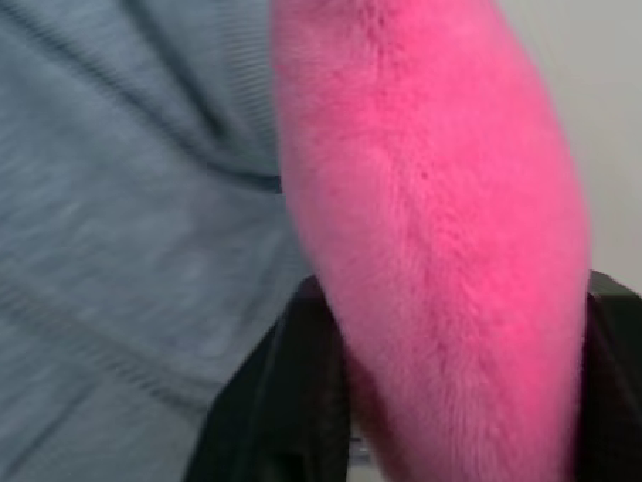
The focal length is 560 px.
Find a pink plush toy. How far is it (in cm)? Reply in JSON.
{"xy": [434, 192], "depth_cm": 6.1}
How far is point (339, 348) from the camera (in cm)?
6.7
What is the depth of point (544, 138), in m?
0.07
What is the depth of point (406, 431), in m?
0.07
